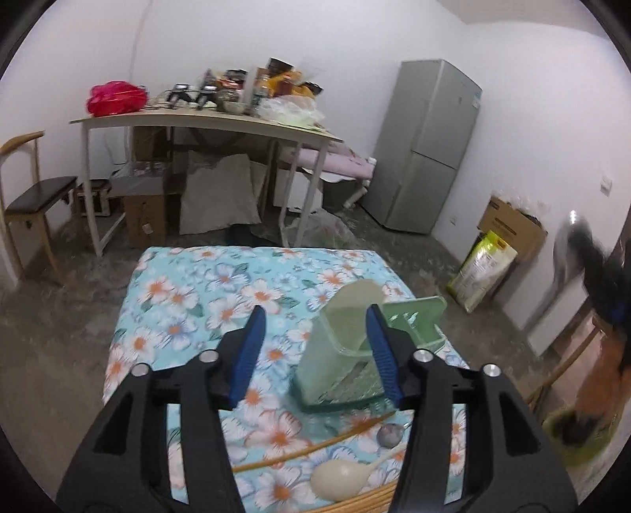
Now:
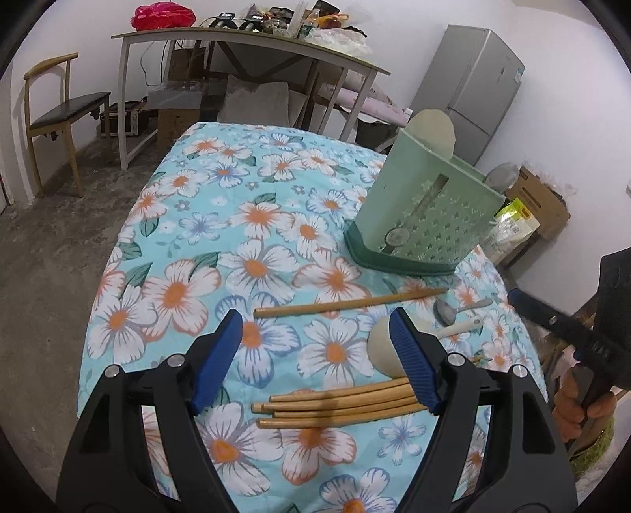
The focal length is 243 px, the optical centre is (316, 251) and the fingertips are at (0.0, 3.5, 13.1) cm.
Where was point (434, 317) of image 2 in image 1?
[378, 445]
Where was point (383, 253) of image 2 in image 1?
[322, 404]
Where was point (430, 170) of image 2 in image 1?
[343, 365]
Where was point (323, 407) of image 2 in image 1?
out of view
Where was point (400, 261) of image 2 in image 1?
[342, 404]
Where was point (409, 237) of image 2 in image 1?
[342, 394]
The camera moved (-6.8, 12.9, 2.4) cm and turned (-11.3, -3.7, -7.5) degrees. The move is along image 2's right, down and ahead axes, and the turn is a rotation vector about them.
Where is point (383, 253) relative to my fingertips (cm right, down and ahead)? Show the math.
Same point in image 1: (322, 404)
Lens distortion: too large to triangulate
Depth ≈ 25.5 cm
Right of the camera = (x − centre x) × depth / focal length = (383 − 316) × 25.5 / 243 = 7.0 cm
Down from the camera = (y − centre y) × depth / focal length = (253 − 251) × 25.5 / 243 = 0.2 cm
Offset = (right, down, depth) − fingertips = (7.0, 0.2, 25.5) − (0.0, 3.5, 13.1) = (7.0, -3.3, 12.4) cm
If I closed now, would that point be between the fingertips? no
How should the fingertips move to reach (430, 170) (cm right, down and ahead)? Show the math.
Same point in image 1: (343, 365)
Lens distortion: too large to triangulate
Depth ≈ 18.0 cm
Right of the camera ≈ 9.5 cm
Down from the camera ≈ -6.8 cm
Offset = (right, down, depth) − fingertips = (9.5, -6.8, 18.0) − (0.0, 3.5, 13.1) = (9.5, -10.3, 4.9) cm
If I closed now, would that point be between the fingertips? no
